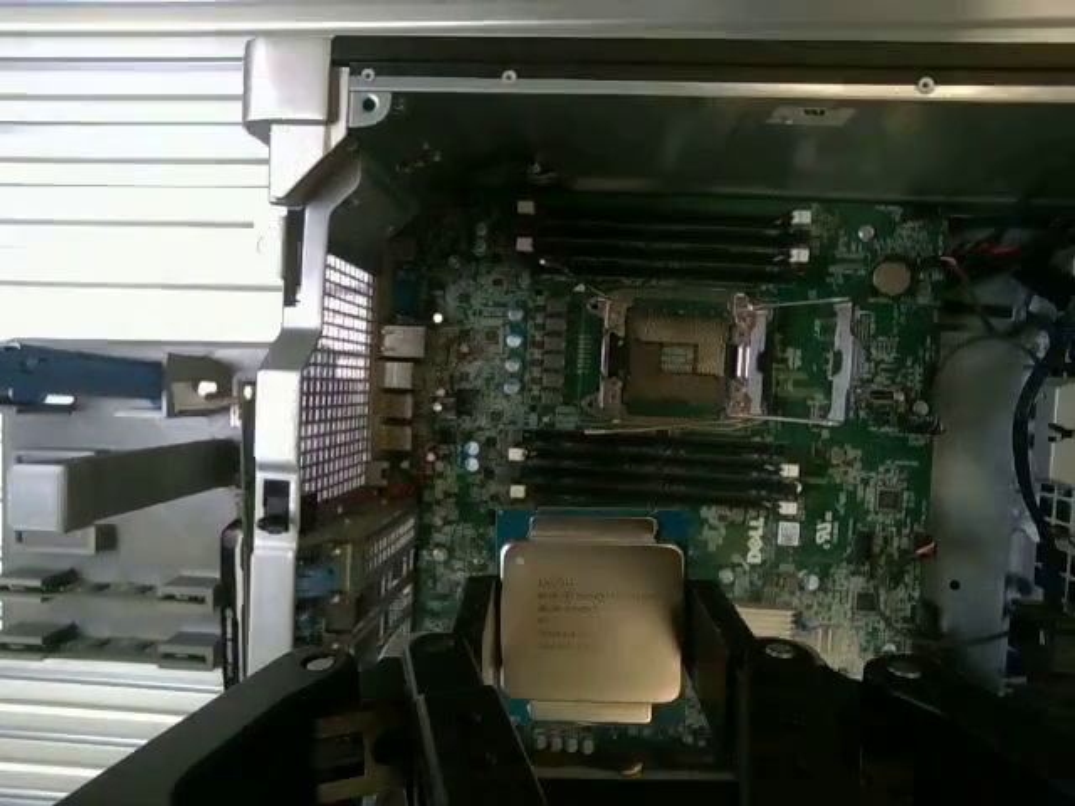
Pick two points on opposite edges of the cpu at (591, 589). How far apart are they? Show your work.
Physical span ≈ 4.2 cm
Edges: (588, 721), (594, 518)
Span in pixels = √((594 - 588)² + (721 - 518)²) = 203 px
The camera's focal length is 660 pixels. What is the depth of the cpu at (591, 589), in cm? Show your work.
Depth = focal length × physical span / span in pixels = 660 × 4.2 / 203 = 13.7 cm
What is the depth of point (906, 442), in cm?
36.6
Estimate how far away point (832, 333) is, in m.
0.367
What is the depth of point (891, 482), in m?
0.367
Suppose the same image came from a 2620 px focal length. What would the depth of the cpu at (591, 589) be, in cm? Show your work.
Depth = focal length × physical span / span in pixels = 2620 × 4.2 / 203 = 54.2 cm
